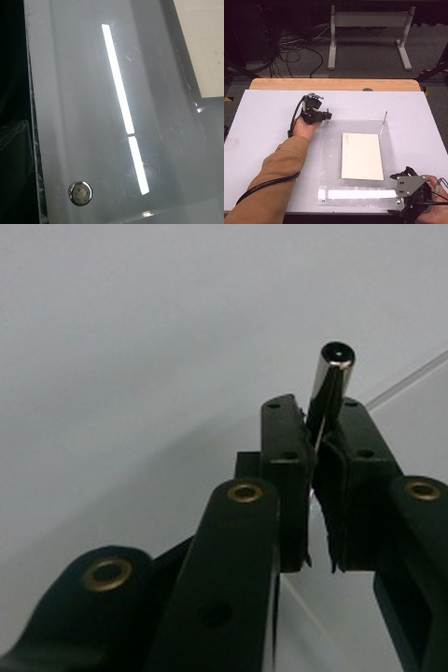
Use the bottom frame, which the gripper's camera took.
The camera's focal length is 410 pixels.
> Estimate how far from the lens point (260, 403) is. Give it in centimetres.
13.7 cm
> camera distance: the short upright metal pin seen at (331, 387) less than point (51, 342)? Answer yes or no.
yes
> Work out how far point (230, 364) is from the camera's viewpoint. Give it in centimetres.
14.1 cm
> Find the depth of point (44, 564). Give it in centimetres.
10.9 cm
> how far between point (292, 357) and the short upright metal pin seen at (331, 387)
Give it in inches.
2.4 in
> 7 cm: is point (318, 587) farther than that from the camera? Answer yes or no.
yes
